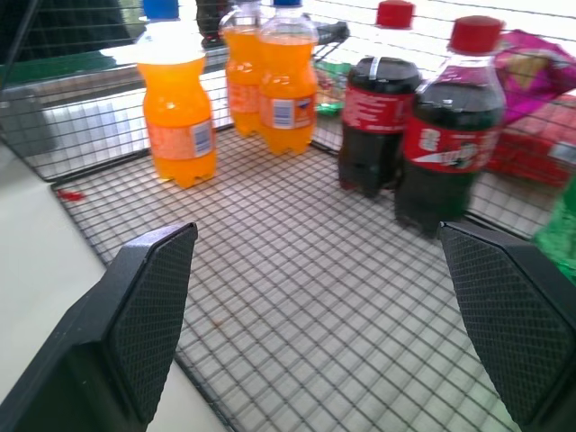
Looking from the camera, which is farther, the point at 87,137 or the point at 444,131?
the point at 87,137

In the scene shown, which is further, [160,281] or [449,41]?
[449,41]

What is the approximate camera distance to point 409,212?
0.282m

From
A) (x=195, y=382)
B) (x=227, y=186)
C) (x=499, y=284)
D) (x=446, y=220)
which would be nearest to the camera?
(x=499, y=284)

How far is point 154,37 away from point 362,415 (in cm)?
29.8

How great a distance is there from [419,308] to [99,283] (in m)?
0.219

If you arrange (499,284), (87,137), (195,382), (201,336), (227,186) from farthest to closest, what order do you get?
(87,137) > (227,186) > (201,336) > (195,382) > (499,284)

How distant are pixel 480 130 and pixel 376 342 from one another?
152 millimetres

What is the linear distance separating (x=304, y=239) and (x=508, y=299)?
0.222 metres

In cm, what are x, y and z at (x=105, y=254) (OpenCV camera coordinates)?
(-13.9, 3.1, 27.5)

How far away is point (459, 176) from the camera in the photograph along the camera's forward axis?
0.254 metres

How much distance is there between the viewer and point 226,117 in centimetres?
46.9

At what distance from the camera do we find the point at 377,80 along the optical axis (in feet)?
0.884

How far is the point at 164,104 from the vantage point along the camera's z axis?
0.295 meters

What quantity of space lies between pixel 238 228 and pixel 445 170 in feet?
0.547

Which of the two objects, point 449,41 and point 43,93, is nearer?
point 449,41

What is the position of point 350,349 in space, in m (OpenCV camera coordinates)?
(0.040, 0.082, 0.215)

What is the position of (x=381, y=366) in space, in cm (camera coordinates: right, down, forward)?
(5.6, 8.9, 20.6)

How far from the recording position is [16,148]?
0.376 m

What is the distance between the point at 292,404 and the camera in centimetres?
18.9

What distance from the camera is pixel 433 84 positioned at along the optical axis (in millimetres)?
241

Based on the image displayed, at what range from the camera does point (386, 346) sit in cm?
21.7

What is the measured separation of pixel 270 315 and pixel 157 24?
0.770 feet
